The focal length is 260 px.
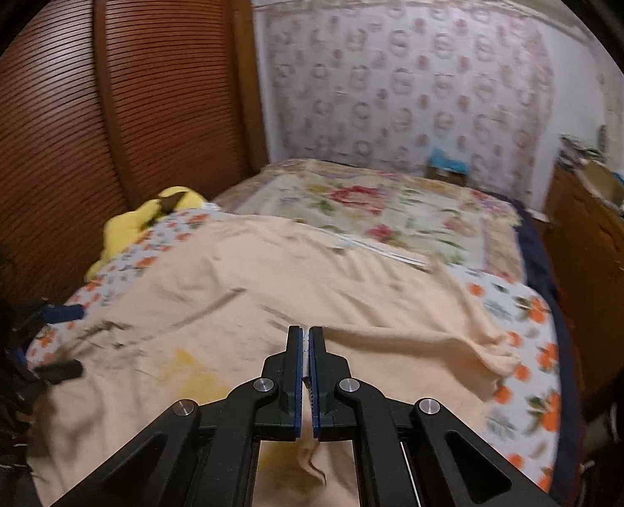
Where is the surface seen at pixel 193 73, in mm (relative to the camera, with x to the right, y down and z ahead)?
(-493, -766, 830)

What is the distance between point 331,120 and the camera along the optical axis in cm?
188.8

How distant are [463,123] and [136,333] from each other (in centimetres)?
201.4

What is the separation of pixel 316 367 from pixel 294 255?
281 millimetres

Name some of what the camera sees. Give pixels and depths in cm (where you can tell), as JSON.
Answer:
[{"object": "slatted wooden door", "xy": [98, 122]}, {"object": "floral quilt", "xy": [373, 210], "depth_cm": 102.3}]

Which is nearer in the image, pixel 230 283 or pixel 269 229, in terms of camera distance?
pixel 230 283

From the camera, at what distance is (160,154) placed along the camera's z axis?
2.758ft

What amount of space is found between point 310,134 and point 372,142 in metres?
0.530

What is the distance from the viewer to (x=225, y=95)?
3.445 feet

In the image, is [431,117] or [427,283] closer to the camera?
[427,283]

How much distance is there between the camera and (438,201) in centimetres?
108.6

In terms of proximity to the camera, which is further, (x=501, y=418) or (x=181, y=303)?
(x=181, y=303)

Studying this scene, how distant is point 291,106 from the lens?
1.953 metres

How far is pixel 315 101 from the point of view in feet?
6.070

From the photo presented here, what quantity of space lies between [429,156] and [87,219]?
2.022m

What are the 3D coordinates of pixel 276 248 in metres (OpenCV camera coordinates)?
(-0.051, -0.008, 0.380)

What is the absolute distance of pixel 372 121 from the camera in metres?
1.752

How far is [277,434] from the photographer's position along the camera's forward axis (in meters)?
0.063
